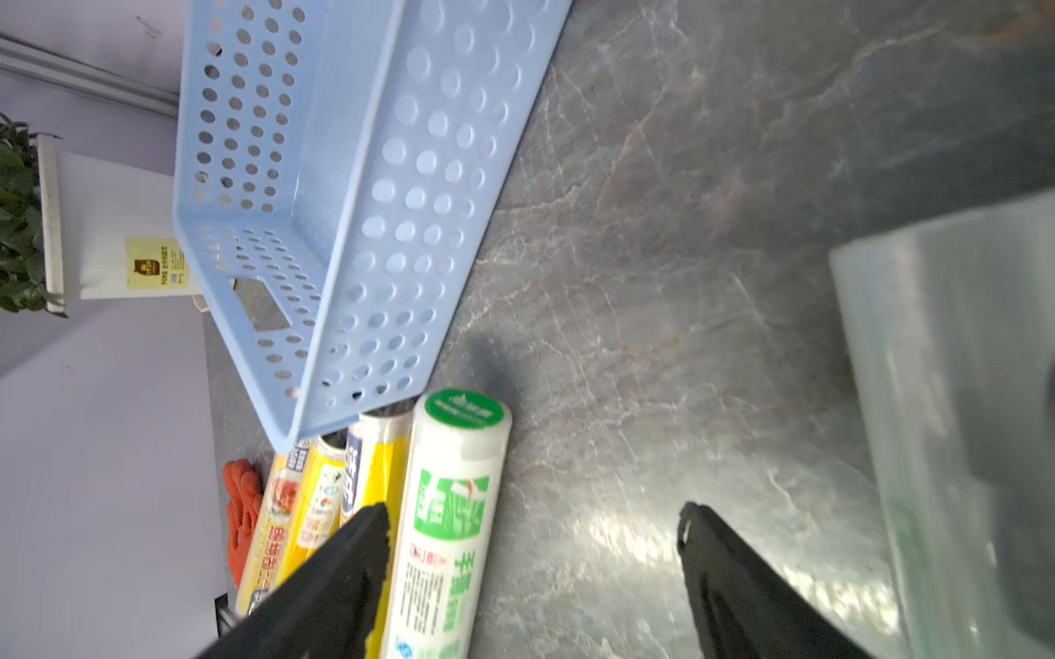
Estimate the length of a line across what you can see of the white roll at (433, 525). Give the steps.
True span ≈ 4.4 cm
Edge pixels: (399, 521), (489, 534)
Apparent span = √((489 - 399)² + (534 - 521)²) = 91 px
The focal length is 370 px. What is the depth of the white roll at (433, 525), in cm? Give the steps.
Distance from the camera = focal length × true span / apparent span = 370 × 4.4 / 91 = 17.9 cm
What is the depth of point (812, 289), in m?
0.12
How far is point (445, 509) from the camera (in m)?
0.17
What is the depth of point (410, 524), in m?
0.18
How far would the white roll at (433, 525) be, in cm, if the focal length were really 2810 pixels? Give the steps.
Distance from the camera = focal length × true span / apparent span = 2810 × 4.4 / 91 = 135.9 cm
